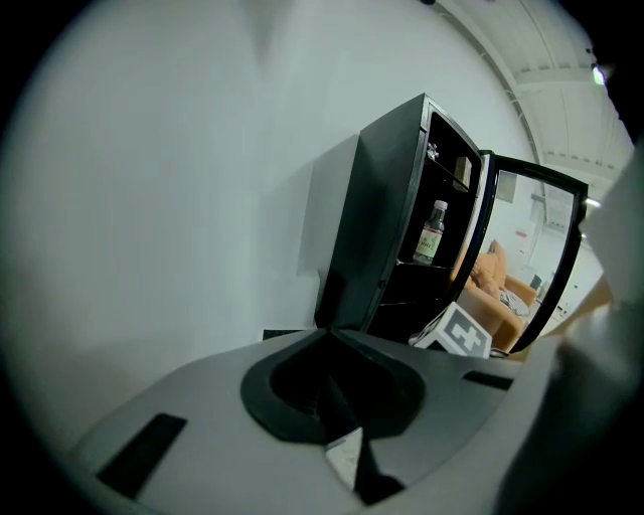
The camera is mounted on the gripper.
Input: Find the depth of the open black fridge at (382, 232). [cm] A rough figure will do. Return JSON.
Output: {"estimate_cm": 39}
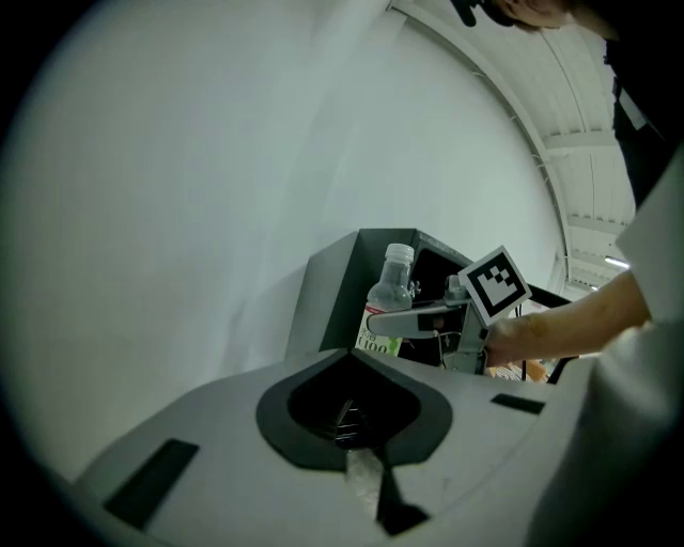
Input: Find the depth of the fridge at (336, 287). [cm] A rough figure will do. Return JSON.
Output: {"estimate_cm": 70}
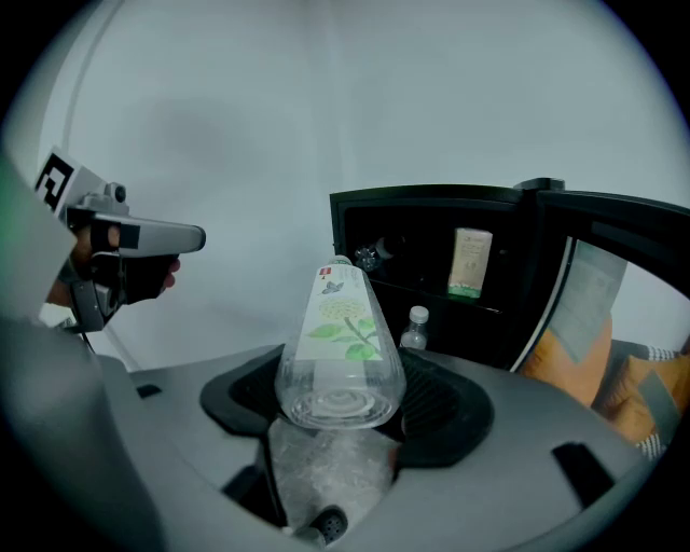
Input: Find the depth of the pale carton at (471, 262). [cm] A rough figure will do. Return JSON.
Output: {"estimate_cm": 22}
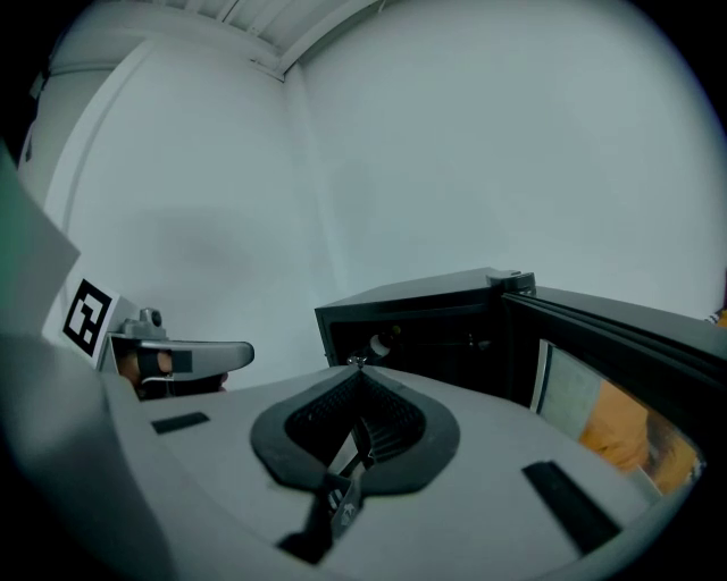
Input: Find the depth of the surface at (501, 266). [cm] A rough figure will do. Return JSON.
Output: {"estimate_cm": 43}
